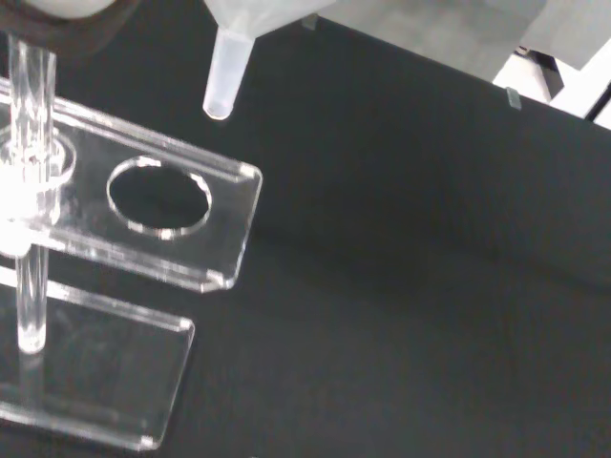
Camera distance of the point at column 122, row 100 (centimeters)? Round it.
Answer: Roughly 56 centimeters
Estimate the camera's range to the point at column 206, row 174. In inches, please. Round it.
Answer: Roughly 11 inches
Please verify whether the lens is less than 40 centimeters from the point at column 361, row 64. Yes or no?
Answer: No
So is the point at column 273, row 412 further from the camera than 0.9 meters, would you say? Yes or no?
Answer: No
